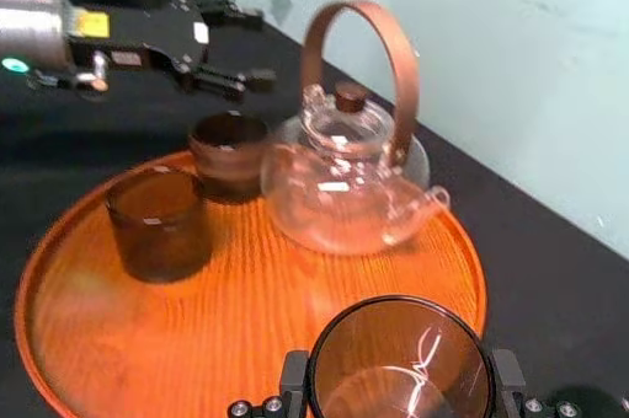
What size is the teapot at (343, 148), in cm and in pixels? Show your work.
True size ~ 18.5 cm
Opposite edges: (313, 20), (369, 252)
Apparent size = sqrt((369 - 313)**2 + (252 - 20)**2) = 239 px
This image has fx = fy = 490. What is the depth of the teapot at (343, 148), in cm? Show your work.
Distance = focal length * true size / apparent size = 490 * 18.5 / 239 = 37.9 cm
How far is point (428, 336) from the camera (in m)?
0.199
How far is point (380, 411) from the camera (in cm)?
19.6
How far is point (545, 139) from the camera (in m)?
0.491
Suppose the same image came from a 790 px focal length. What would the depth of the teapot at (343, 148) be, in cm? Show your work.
Distance = focal length * true size / apparent size = 790 * 18.5 / 239 = 61.2 cm
